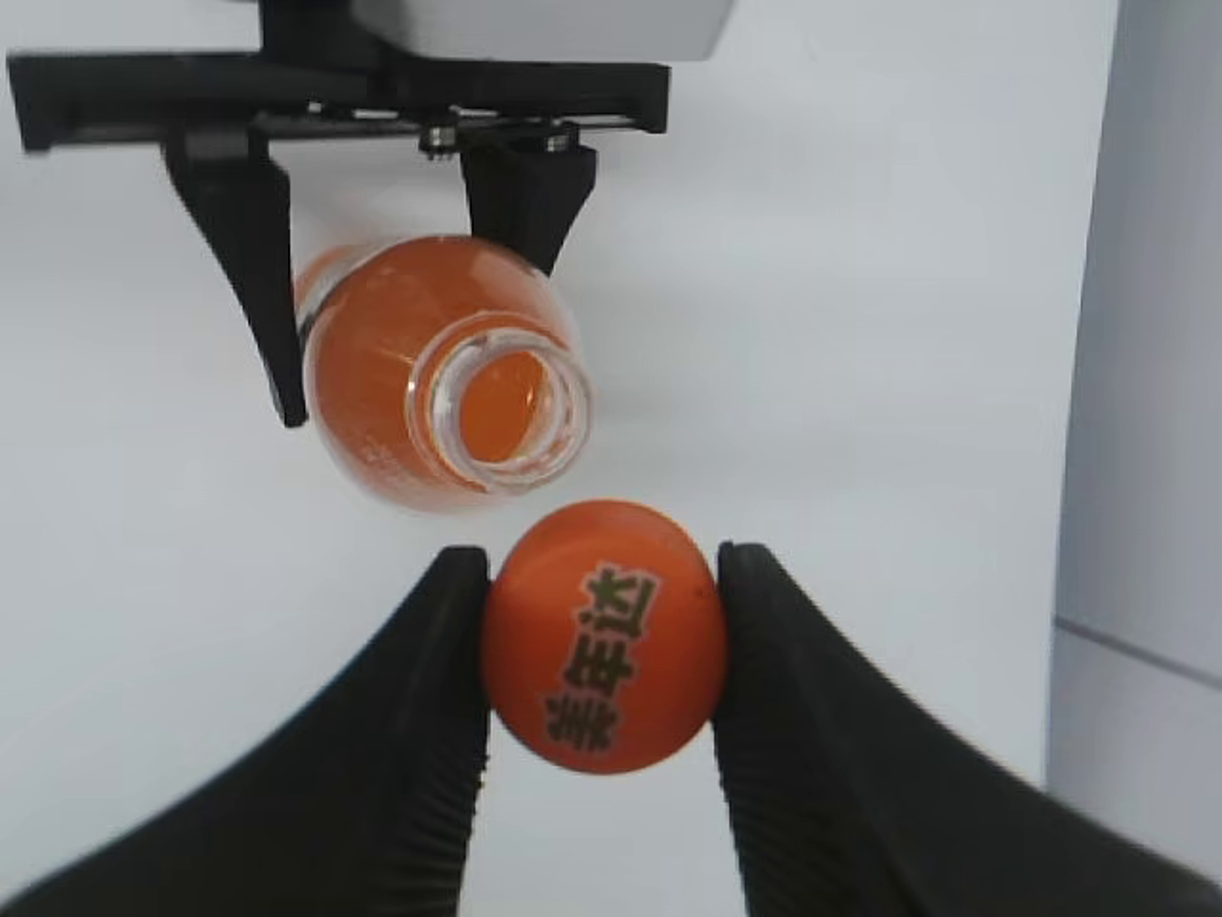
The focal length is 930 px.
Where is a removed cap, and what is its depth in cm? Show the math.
Position in the image: (602, 633)
Endpoints: (605, 499), (605, 774)
Size in pixels = 774 - 499 = 275 px
Actual size ≈ 3.1 cm
Distance from the camera = focal length · actual size / size in pixels = 930 · 3.1 / 275 = 10.5 cm
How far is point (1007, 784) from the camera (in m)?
0.070
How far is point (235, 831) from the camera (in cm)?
6.5
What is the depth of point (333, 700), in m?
0.084
